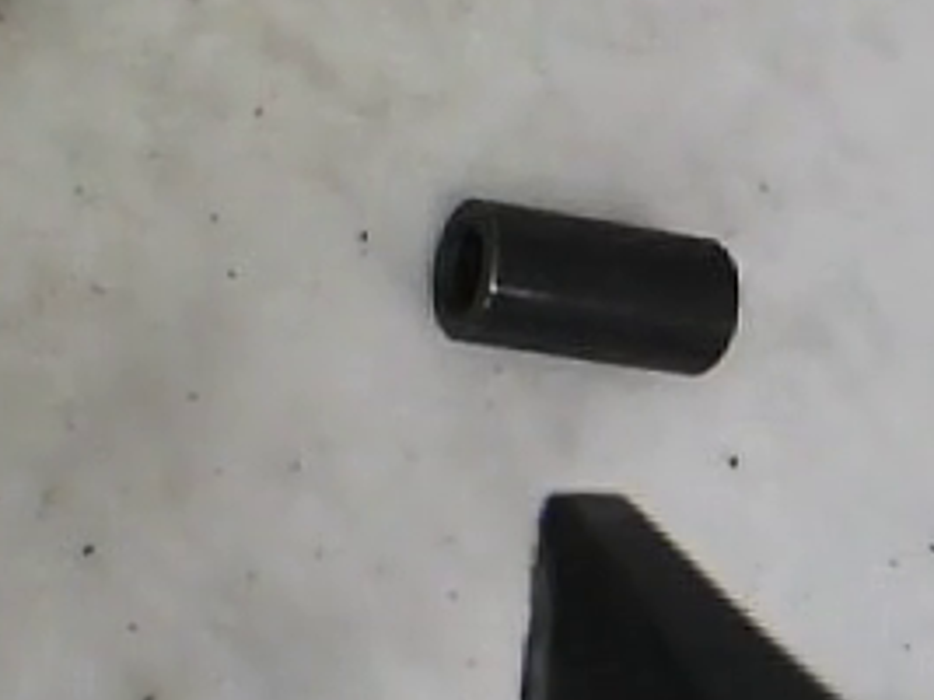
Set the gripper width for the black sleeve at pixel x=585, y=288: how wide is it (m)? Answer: Somewhere near 0.017 m.
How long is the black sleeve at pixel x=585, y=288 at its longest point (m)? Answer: Somewhere around 0.037 m.
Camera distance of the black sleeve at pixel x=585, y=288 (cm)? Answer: Approximately 20.5 cm.
